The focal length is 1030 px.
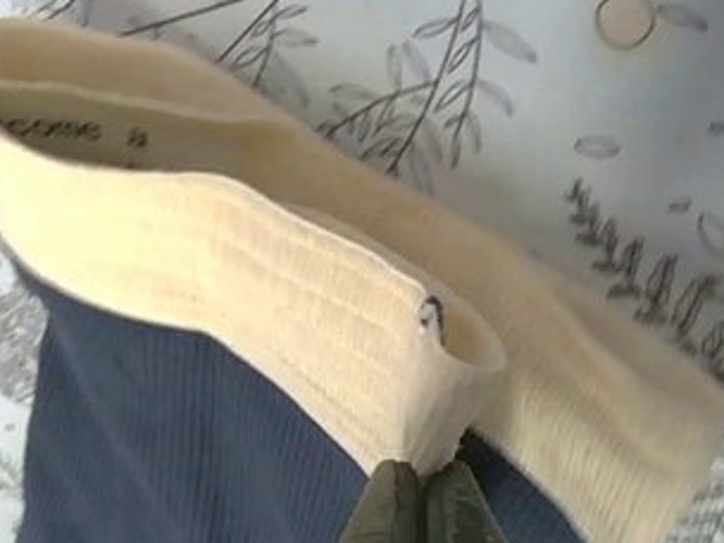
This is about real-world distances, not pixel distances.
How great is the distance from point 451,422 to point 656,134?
5.1cm

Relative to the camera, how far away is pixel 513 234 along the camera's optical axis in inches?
6.64

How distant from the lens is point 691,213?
147 mm

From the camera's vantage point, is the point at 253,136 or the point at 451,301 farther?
the point at 253,136

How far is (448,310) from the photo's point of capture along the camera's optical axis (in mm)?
143

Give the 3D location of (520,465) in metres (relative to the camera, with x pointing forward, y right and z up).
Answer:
(0.142, 0.022, -0.027)

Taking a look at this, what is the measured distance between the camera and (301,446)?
0.196 metres

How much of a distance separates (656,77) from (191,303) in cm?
8.0

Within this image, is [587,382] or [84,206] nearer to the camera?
[587,382]

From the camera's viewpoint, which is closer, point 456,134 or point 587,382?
point 587,382

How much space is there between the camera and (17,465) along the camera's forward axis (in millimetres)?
312

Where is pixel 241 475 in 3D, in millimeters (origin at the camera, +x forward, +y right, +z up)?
(210, -24, -42)

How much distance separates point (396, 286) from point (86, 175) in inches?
2.28

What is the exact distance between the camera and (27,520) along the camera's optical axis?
0.975 ft

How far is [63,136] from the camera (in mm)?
182

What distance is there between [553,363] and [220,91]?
0.081 metres

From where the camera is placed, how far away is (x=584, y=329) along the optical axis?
0.152 m

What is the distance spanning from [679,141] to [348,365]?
56 mm

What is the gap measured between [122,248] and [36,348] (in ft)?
0.385

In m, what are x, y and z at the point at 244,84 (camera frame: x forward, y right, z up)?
(0.189, -0.021, 0.033)

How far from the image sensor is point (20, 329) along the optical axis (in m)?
0.280
